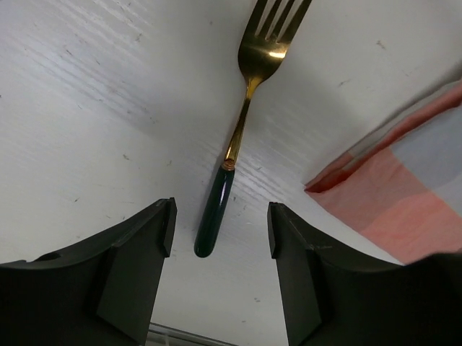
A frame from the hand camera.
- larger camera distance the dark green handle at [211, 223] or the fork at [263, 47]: The dark green handle.
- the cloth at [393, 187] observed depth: 0.19 meters.
